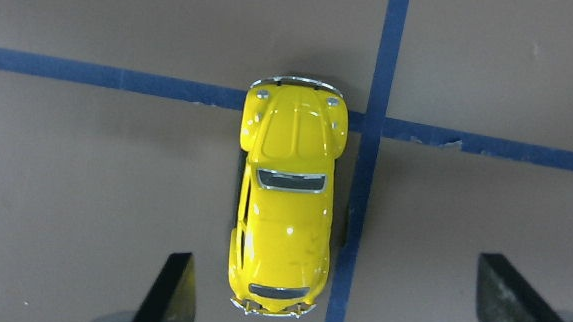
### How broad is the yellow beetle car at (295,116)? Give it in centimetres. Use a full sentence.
Width-wise, the yellow beetle car at (295,116) comes in at 4.0 centimetres.

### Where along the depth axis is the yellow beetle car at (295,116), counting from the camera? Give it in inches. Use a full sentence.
Measured from the camera, the yellow beetle car at (295,116) is 7.6 inches away.

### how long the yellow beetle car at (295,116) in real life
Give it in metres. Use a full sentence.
The overall length of the yellow beetle car at (295,116) works out to 0.108 metres.

